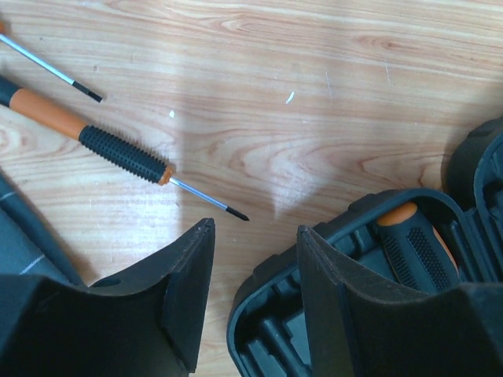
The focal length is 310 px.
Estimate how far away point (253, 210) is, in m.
0.176
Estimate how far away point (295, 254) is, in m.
0.161
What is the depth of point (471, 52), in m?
0.176
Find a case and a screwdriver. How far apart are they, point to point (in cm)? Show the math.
Case: pixel (268, 345), depth ≈ 16.7 cm
Screwdriver: pixel (18, 98), depth ≈ 13.9 cm
Difference across the image ≈ 17.1 cm
Depth difference = 16.7 - 13.9 = 2.8 cm
Straight-line distance = √(difference across the image² + depth difference²) = √(17.1² + 2.8²) = 17.3 cm
